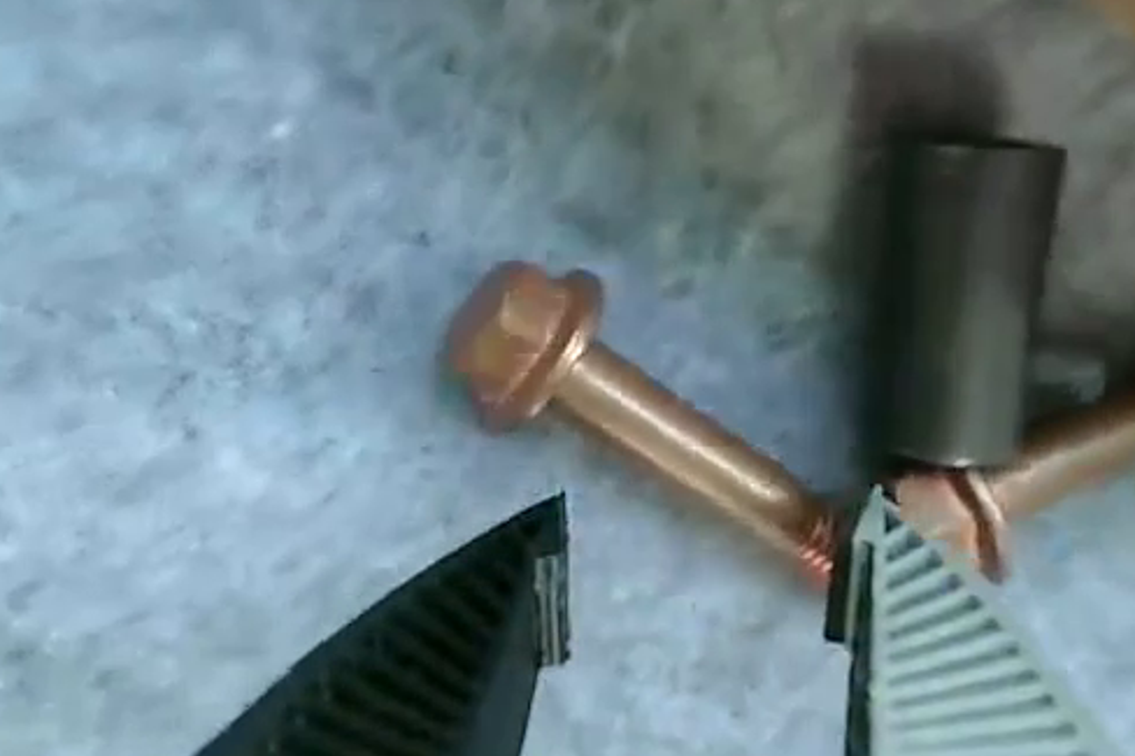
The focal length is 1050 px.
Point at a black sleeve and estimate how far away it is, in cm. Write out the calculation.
Pixel: (966, 303)
Edge pixels: (930, 465), (983, 137)
Span in the image = sqrt((983 - 930)**2 + (465 - 137)**2) = 332 px
Actual span ~ 3.6 cm
Depth = focal length * actual span / span in the image = 1050 * 3.6 / 332 = 11.4 cm
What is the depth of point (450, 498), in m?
0.122
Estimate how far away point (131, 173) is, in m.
0.106
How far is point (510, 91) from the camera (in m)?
0.107
